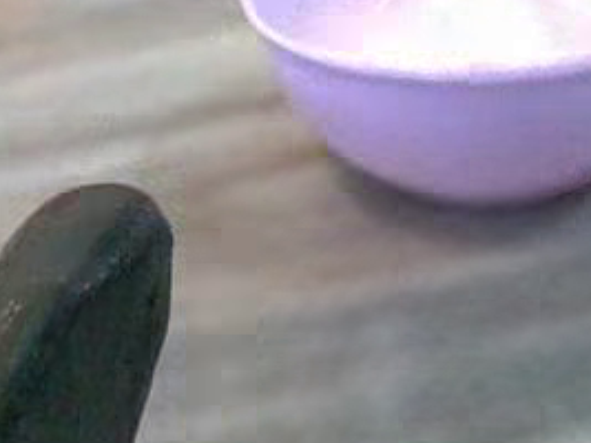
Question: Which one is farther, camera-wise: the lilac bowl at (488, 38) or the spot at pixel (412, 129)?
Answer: the lilac bowl at (488, 38)

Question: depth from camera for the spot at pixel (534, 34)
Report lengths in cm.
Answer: about 29.6 cm

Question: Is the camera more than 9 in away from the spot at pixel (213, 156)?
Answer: yes

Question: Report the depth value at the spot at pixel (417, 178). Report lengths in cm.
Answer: about 24.7 cm

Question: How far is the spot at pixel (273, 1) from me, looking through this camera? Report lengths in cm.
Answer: about 27.1 cm

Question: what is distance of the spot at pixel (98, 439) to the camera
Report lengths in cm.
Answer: about 8.2 cm

